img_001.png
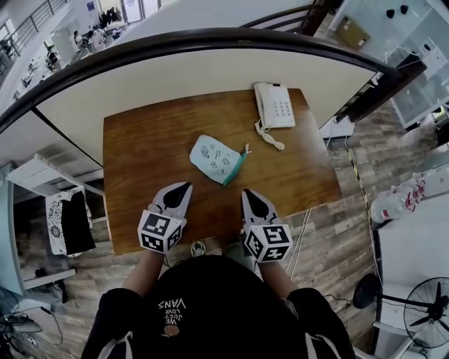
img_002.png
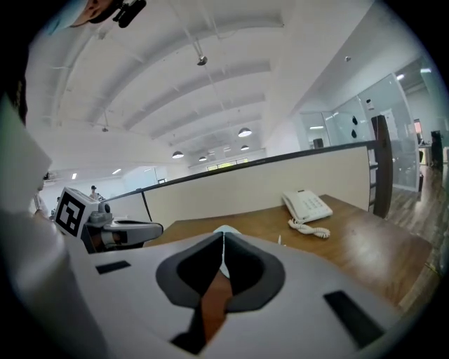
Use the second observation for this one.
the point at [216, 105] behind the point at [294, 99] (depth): 1.55 meters
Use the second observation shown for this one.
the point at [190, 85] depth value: 2.42 meters
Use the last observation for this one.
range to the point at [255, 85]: 2.81 meters
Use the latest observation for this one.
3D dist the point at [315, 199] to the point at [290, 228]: 0.20 meters
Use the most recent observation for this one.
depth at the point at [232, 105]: 3.62 meters
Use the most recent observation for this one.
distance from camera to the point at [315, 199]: 0.40 meters
